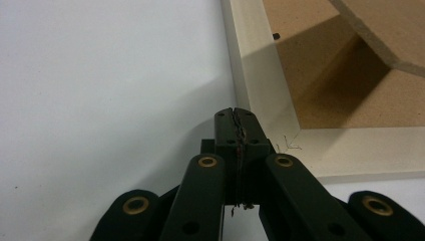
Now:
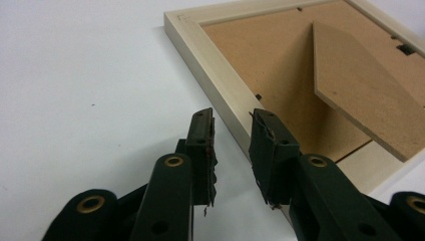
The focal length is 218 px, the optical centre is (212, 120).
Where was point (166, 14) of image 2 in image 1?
out of view
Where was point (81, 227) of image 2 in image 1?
on the gripper
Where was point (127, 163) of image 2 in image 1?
[30, 211]
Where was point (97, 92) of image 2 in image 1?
out of view
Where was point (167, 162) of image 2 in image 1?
on the gripper
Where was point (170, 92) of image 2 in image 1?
[93, 90]
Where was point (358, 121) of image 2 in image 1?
moved
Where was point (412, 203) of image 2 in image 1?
on the gripper
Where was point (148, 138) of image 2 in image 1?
[63, 164]
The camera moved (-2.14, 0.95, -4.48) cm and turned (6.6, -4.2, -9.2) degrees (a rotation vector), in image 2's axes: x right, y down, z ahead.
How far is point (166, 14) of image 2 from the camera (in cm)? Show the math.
Same point in image 1: out of view, so can't triangulate
Depth ≈ 19.2 cm
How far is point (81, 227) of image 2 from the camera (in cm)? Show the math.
Same point in image 1: it moves with the camera, so can't triangulate
Depth ≈ 4.9 cm
